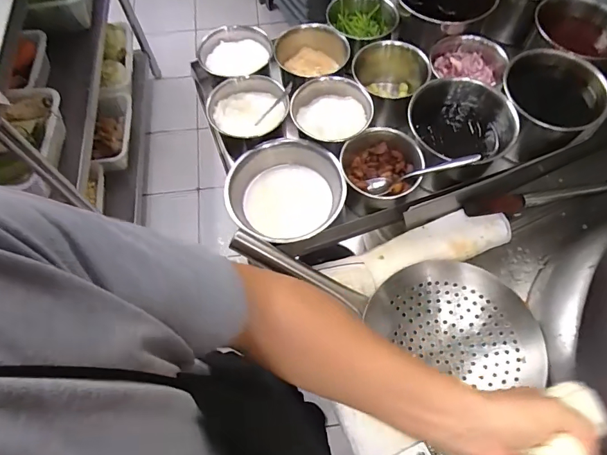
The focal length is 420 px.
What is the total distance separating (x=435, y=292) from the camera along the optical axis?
60.6 centimetres

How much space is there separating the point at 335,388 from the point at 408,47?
1.807 ft

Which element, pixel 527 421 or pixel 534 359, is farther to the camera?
pixel 534 359

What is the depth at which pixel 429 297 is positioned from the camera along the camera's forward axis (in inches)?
23.94

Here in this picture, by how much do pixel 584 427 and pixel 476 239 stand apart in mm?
322

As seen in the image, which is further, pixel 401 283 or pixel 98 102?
pixel 98 102

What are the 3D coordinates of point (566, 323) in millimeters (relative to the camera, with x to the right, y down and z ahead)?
(336, 123, 519)

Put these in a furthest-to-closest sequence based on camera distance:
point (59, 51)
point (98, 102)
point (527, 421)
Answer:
point (98, 102)
point (59, 51)
point (527, 421)

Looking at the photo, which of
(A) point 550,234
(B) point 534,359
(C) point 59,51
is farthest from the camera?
(C) point 59,51

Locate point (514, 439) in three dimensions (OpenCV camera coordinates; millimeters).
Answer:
(179, 180, 343)

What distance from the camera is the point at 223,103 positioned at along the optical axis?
2.236 feet

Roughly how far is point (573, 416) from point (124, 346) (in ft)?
1.18

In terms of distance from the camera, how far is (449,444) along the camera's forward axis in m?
0.35

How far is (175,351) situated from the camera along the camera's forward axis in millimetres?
265

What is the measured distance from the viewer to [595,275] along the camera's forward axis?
43.7cm

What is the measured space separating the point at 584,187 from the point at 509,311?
9.40 inches

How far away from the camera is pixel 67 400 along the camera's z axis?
187 mm

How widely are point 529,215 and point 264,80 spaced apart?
1.599 feet

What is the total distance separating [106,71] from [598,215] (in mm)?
1491

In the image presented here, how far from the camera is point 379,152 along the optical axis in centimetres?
64.0

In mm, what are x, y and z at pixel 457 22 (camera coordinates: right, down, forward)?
(245, -325, 666)

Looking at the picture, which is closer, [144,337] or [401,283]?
[144,337]

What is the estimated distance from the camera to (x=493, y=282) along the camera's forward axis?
22.81 inches
